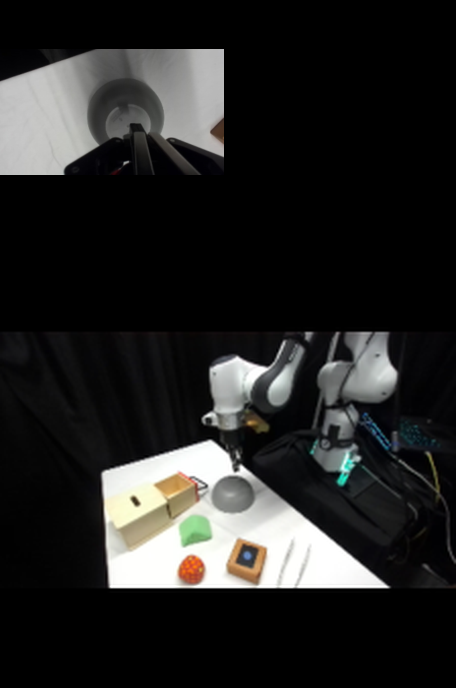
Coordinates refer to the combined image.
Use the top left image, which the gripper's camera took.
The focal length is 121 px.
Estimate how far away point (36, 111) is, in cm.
28.1
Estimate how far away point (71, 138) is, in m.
0.296
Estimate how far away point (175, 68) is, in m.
0.262
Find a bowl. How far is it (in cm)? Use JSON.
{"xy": [125, 115], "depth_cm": 21.9}
